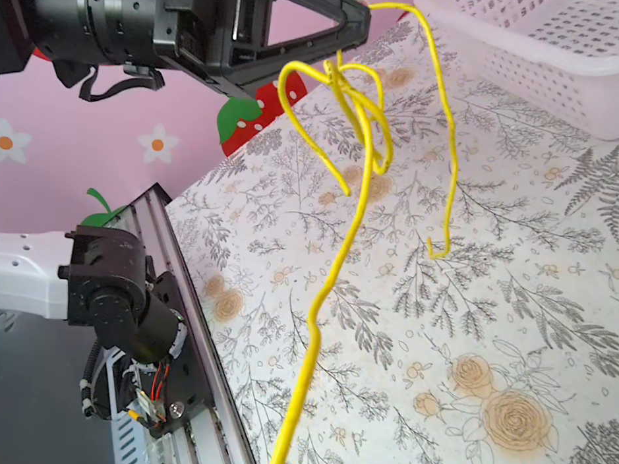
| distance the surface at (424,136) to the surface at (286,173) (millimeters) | 174 |
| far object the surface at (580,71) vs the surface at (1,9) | surface at (580,71) |
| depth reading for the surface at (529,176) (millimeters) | 428 |
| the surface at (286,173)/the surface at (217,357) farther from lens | surface at (286,173) |
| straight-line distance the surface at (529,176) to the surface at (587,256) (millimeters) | 92 |
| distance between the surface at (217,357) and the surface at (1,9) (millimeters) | 331 |
